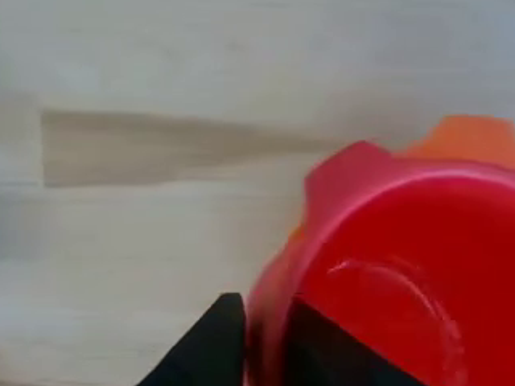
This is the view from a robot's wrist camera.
Operator: Mirror this picture across its horizontal midline: is the orange cup @ <469, 139> now right or left of centre?
Robot: right
Operator: After a pan to centre the orange cup @ <469, 139> that stops halfway, on which side of centre does the orange cup @ <469, 139> remain, right or left?
Robot: right
